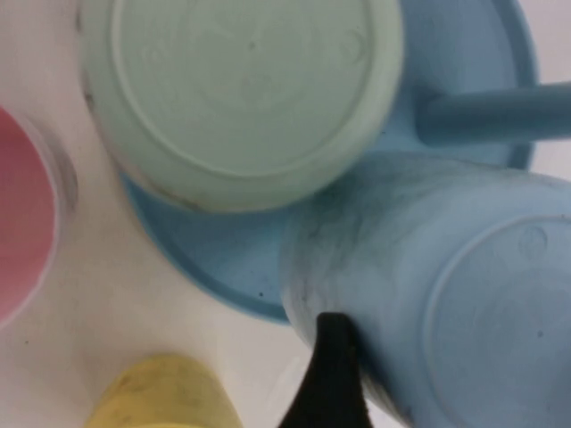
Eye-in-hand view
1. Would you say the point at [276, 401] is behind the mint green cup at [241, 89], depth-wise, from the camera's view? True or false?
true
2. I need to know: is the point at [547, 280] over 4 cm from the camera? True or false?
true
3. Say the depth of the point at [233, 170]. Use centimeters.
10.9
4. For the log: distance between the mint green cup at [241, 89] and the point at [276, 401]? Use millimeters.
200
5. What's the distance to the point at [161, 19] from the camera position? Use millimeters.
102
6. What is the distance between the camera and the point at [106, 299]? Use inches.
9.8
